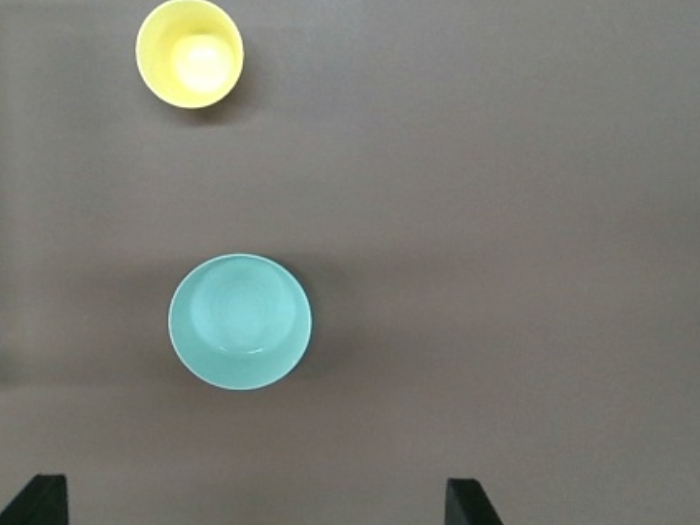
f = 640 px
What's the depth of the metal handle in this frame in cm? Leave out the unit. no metal handle visible
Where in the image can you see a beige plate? not in frame
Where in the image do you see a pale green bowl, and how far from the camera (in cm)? (240, 322), 57.2 cm
